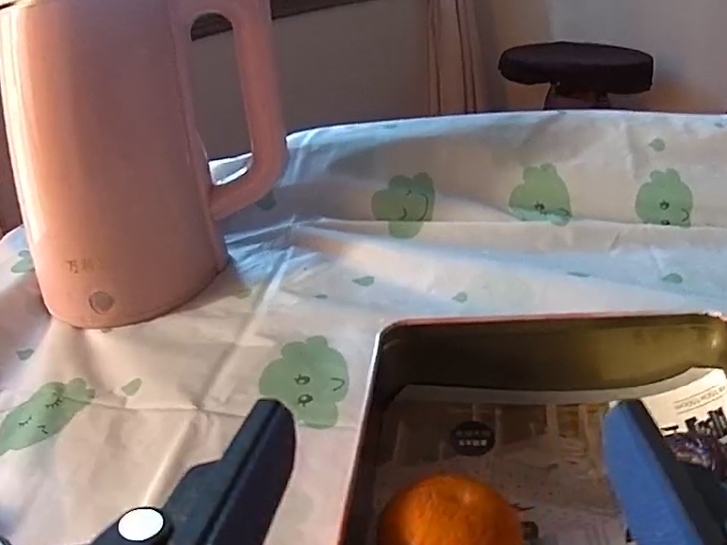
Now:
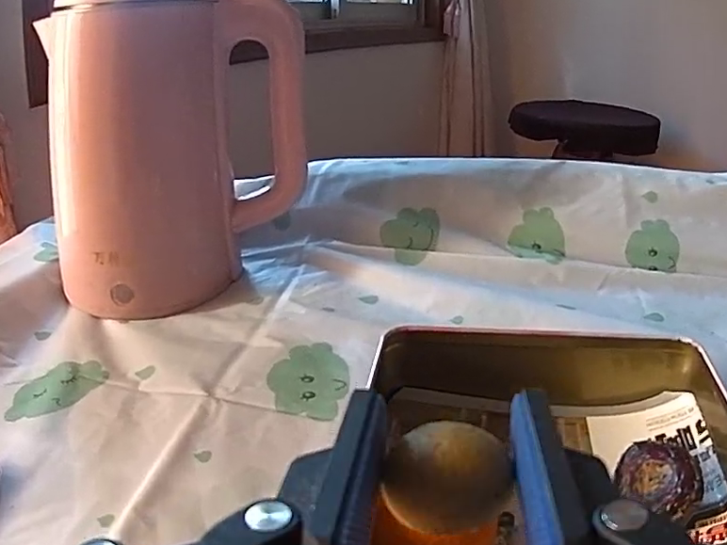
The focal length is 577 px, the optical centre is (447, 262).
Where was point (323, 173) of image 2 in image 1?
[305, 145]
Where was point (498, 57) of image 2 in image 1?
[483, 4]
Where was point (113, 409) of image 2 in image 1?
[100, 433]
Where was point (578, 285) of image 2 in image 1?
[589, 247]
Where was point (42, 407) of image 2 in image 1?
[29, 436]
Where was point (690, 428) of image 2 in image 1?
[723, 410]
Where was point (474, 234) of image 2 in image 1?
[472, 199]
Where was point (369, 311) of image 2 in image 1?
[365, 294]
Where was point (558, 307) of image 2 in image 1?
[569, 275]
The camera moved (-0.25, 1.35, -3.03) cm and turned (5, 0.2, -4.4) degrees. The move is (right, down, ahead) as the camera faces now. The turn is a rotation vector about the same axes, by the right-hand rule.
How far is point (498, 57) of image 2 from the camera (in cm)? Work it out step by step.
Same point in image 1: (483, 4)
Lens distortion: too large to triangulate
Depth ≈ 251.8 cm
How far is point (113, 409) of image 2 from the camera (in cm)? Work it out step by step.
Same point in image 1: (100, 433)
Lens distortion: too large to triangulate
Depth ≈ 25.8 cm
